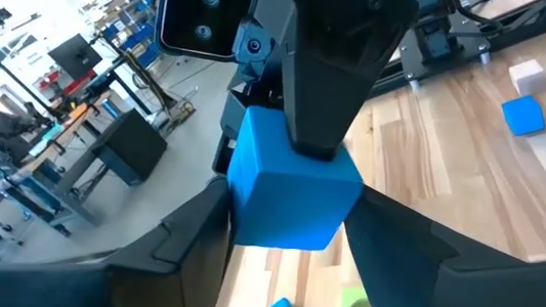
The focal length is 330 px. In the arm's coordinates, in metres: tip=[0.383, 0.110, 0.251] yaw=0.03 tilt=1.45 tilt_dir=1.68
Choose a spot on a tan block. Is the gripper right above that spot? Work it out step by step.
Tan block: pixel (529, 78)
Going straight down, the gripper lands at: (289, 196)
Gap right in the picture: about 0.237 m
Gap up in the picture: about 0.304 m
Picture right, in the arm's axes = (cos(yaw), sin(yaw)) = (cos(0.03), sin(0.03)) = (1.000, 0.030)
Picture up, in the arm's axes = (-sin(yaw), cos(yaw)) = (-0.030, 1.000)
Move = gap right * picture right + gap up * picture up = 0.237 * (1.000, 0.030) + 0.304 * (-0.030, 1.000) = (0.228, 0.311) m
New position = tip + move = (0.383, 0.110) + (0.228, 0.311) = (0.611, 0.421) m
Length of the move = sqrt(0.228^2 + 0.311^2) = 0.386 m
Lined up (within 0.02 m)? 0.386 >= 0.02, so no
